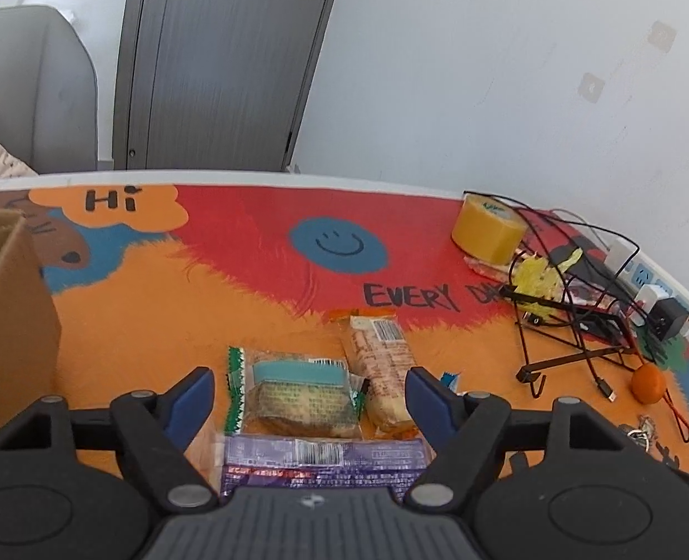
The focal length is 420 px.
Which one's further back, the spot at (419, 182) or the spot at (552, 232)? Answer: spot at (419, 182)
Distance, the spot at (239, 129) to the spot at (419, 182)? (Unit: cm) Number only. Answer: 102.9
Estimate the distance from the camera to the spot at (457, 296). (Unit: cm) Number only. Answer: 37.5
